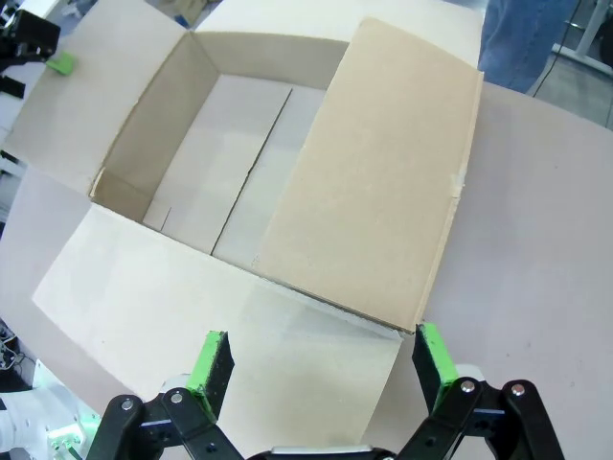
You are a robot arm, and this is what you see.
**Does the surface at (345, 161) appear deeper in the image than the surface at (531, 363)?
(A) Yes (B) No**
B

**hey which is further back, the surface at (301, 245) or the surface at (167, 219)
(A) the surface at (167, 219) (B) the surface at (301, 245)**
A

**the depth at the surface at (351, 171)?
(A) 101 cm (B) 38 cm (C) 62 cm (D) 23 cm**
D

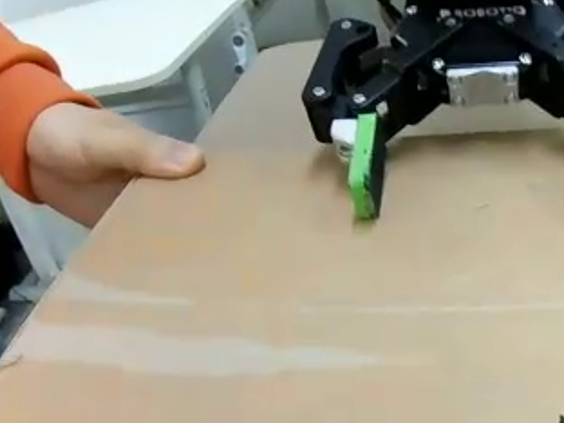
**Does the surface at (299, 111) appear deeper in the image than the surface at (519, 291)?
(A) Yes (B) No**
A

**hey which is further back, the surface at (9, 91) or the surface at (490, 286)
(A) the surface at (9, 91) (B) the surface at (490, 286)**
A

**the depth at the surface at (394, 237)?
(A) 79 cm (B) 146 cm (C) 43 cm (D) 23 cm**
D

